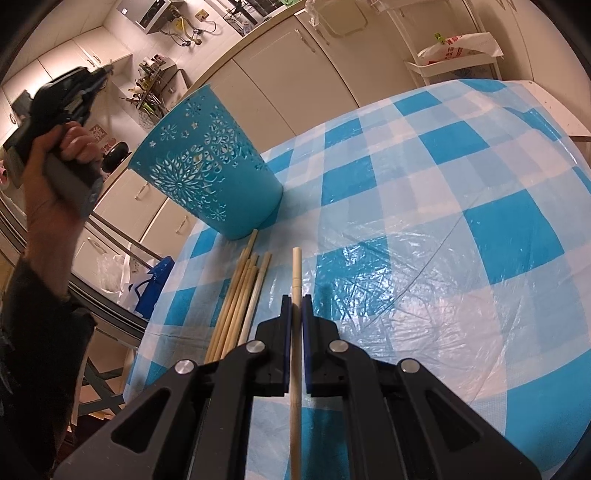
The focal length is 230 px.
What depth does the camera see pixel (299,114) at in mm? 1045 millimeters
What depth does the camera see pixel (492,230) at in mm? 101 millimeters
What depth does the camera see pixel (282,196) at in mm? 277 millimeters
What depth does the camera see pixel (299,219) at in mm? 228 millimeters
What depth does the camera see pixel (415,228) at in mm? 141 millimeters
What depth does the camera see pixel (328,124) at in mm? 333 millimeters
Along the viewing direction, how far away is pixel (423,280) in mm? 118 millimeters
